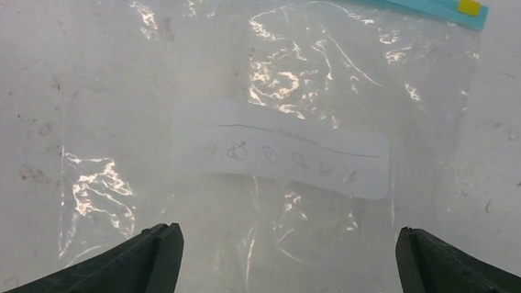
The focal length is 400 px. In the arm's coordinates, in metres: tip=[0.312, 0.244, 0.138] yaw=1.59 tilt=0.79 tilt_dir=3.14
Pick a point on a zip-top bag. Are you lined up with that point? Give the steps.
Zip-top bag: pixel (277, 147)
Going straight down, the gripper lands at: (286, 193)
Offset right in the image ≈ -0.006 m
Offset up in the image ≈ 0.032 m
Image right, in the arm's axes = (cos(yaw), sin(yaw)) = (cos(1.59), sin(1.59)) = (-0.019, 1.000)
Image up, in the arm's axes = (-sin(yaw), cos(yaw)) = (-1.000, -0.019)
Move = offset right × image right + offset up × image up = -0.006 × (-0.019, 1.000) + 0.032 × (-1.000, -0.019) = (-0.032, -0.007) m
Goal = tip + move = (0.312, 0.244) + (-0.032, -0.007) = (0.280, 0.237) m
Length of the move = √((-0.032)² + (-0.007)²) = 0.033 m
Lined up (within 0.02 m)? 0.033 ≥ 0.02, so no
